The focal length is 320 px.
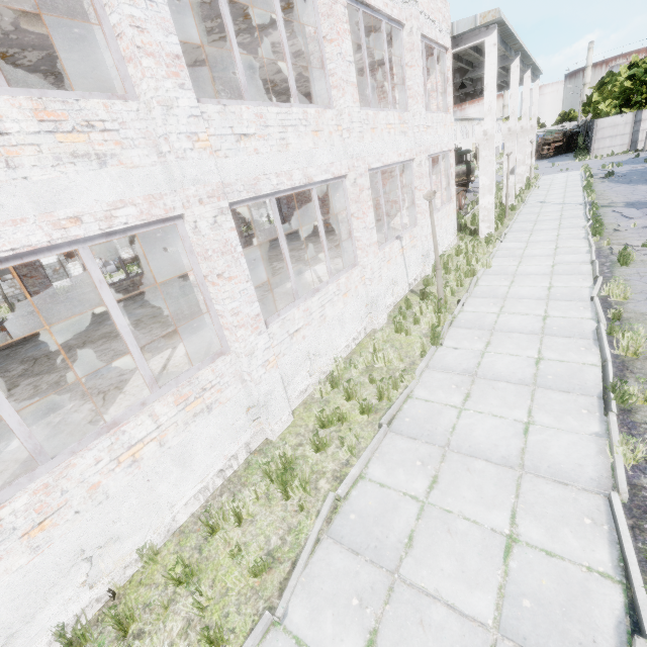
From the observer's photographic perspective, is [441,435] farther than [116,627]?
Yes

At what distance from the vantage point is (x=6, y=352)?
10.2m

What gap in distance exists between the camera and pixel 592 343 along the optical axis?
6.68 meters

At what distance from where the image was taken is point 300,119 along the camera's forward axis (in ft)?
20.1

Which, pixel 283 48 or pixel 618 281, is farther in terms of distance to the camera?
pixel 618 281

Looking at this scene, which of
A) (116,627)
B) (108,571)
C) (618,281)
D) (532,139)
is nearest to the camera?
(116,627)

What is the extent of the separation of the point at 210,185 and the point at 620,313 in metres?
8.69

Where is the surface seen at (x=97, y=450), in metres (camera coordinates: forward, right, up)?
(3.79, -2.65, -1.49)

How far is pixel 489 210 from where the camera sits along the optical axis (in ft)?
48.8

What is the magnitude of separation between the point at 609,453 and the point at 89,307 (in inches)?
603

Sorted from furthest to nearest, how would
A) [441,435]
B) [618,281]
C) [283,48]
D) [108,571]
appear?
[618,281] > [283,48] > [441,435] > [108,571]

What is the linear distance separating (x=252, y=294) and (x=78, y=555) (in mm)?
3866

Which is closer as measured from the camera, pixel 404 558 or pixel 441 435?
pixel 404 558

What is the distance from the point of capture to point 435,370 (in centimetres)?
691

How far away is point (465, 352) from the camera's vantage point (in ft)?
23.7

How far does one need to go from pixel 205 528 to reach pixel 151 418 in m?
1.83

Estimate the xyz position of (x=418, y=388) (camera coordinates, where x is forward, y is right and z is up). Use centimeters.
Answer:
(649, 190, -131)

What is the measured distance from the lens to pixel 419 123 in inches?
405

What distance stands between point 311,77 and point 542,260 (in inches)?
458

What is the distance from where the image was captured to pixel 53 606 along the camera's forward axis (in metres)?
3.57

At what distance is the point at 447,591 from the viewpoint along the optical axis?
134 inches

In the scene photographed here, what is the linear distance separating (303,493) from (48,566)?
9.85 ft

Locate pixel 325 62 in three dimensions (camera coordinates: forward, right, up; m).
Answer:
(6.73, 0.03, 5.43)
